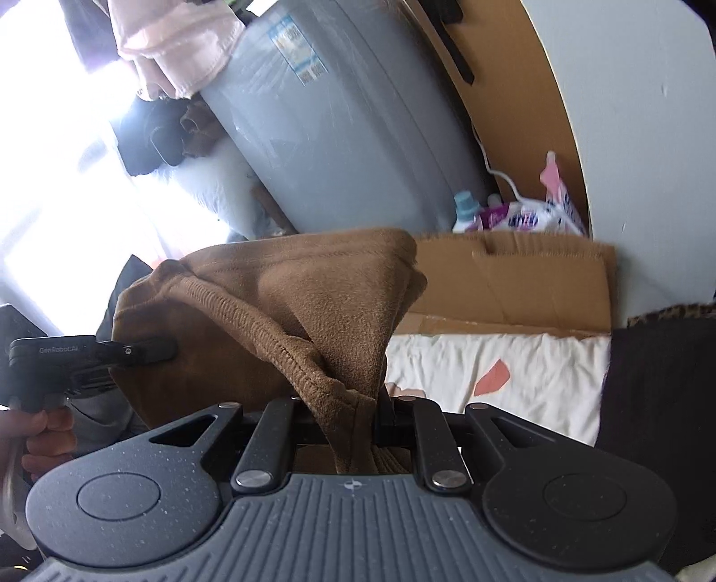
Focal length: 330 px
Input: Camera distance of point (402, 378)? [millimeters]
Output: 689 millimeters
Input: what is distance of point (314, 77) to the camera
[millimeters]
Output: 533 millimeters
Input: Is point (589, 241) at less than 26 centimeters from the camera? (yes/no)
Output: no
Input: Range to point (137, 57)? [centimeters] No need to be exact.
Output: 41 centimeters
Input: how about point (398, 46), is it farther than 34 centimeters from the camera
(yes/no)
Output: yes
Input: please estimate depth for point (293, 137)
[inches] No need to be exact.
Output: 27 inches
